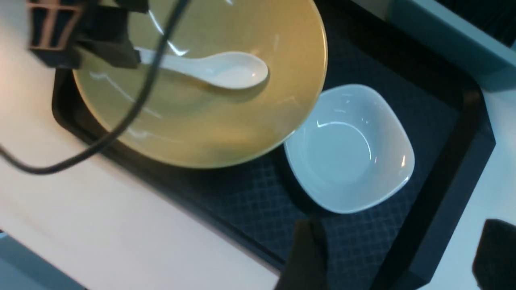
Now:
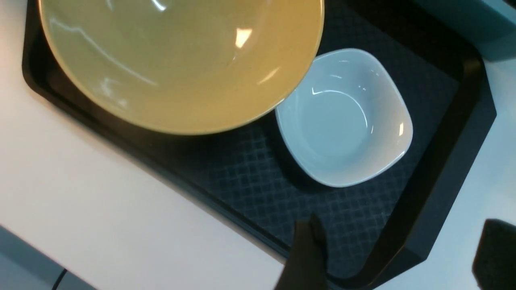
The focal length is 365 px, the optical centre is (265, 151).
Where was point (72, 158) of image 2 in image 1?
[97, 186]
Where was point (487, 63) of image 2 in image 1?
[486, 93]
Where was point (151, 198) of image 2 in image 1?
[168, 223]
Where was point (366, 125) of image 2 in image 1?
[369, 155]
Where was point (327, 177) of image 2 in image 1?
[333, 203]
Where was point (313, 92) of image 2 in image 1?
[318, 124]
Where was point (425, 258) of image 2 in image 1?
[429, 280]
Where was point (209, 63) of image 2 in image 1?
[222, 98]
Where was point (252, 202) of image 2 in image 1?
[262, 227]
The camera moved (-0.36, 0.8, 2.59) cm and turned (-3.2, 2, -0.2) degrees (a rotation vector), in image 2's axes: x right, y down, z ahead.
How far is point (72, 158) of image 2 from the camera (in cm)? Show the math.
In image 1: (97, 186)
Lens distortion: small
Without the rotation = (97, 186) rotated by (3.2, -2, 0.2) degrees = (82, 165)
Shift in x = 82 - 72 = 10 px
Pixels from centre = 82 - 265 = -183 px
Depth = (focal length * move right - pixels from centre * move ahead) / shift = (365 * (-0.36) - (-183) * 2.59) / 10 = (-131.4 - (-473.97)) / 10 = 342.57 / 10 = 34.3 cm
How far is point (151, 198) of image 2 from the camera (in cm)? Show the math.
In image 1: (168, 223)
Lens distortion: small
Without the rotation = (168, 223) rotated by (3.2, -2, 0.2) degrees = (155, 202)
Shift in x = 155 - 151 = 4 px, too small to triangulate
Estimated depth ≈ 34.6 cm
